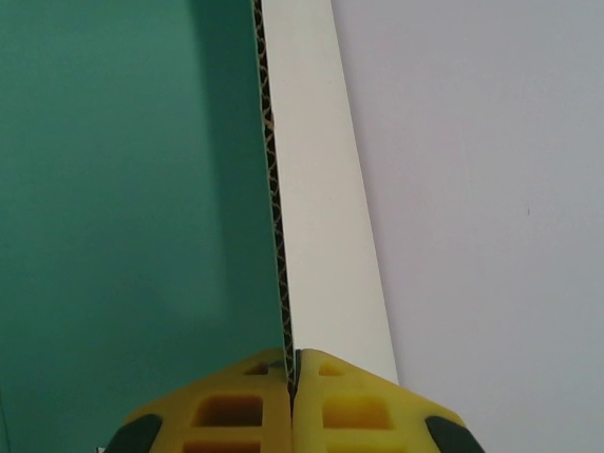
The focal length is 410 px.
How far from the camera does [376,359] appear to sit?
1.599ft

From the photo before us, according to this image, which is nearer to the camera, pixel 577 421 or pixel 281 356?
pixel 281 356

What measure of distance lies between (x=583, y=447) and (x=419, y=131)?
409mm

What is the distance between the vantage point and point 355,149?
0.499 m

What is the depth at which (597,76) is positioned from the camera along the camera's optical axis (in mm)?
388

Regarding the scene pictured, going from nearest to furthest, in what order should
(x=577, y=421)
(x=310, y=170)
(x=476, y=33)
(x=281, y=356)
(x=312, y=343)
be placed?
1. (x=281, y=356)
2. (x=312, y=343)
3. (x=310, y=170)
4. (x=476, y=33)
5. (x=577, y=421)

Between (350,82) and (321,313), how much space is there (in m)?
0.282

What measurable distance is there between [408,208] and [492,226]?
95mm

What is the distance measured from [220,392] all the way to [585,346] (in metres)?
0.506

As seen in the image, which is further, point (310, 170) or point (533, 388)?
point (533, 388)

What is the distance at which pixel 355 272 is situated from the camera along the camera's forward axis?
1.499ft

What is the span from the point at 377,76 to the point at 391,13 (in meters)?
0.068

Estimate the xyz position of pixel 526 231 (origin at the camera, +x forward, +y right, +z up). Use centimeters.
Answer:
(44.7, 24.2, -0.6)

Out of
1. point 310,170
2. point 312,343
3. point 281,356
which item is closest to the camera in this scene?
point 281,356

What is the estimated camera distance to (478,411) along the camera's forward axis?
0.525 m

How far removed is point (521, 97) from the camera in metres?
0.419

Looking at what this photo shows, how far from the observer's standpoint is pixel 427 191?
1.591ft

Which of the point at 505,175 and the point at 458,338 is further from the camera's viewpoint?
the point at 458,338

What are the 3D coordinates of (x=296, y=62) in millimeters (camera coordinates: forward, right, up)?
(374, -5, 150)

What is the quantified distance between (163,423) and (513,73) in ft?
1.523

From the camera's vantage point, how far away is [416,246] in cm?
50.7

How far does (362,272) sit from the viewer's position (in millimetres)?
478

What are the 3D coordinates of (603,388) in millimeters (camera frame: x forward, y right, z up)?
(454, 328, -176)
